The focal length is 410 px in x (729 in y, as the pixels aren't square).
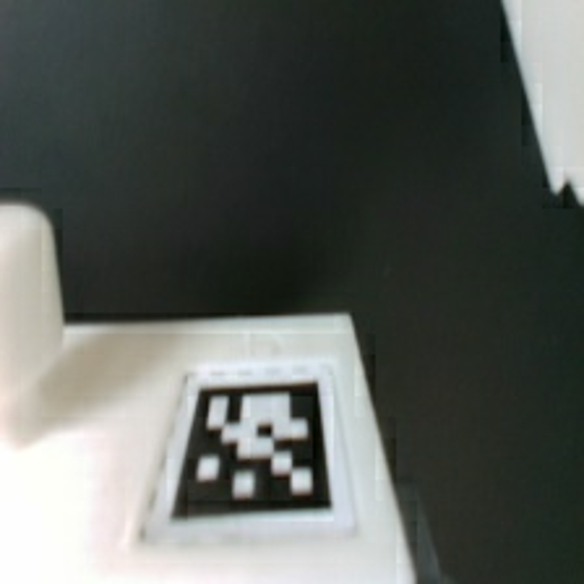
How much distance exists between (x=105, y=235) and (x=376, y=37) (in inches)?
2.86

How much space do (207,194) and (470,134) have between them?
0.224 feet

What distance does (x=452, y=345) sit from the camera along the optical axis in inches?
4.59

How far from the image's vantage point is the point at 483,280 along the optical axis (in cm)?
11.4

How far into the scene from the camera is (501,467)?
12.5 cm

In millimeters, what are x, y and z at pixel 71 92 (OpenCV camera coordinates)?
(-53, -26, 97)

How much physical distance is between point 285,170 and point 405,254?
3.5cm

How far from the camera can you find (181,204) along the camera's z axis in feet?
0.340

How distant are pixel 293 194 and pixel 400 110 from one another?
0.030 m

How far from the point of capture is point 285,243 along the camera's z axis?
10.8cm

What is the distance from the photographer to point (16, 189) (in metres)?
0.100

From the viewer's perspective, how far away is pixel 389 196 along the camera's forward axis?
0.108 m

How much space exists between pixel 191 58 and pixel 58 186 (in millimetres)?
37

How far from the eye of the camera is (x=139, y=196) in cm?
10.3

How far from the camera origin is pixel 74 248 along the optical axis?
103 millimetres

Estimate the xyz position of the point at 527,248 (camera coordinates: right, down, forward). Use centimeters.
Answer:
(6.4, -0.6, 11.4)

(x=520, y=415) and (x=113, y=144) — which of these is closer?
(x=113, y=144)

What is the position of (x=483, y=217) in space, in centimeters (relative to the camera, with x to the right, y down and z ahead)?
(5.0, -1.1, 11.1)

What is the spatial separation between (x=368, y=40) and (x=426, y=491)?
0.075 metres
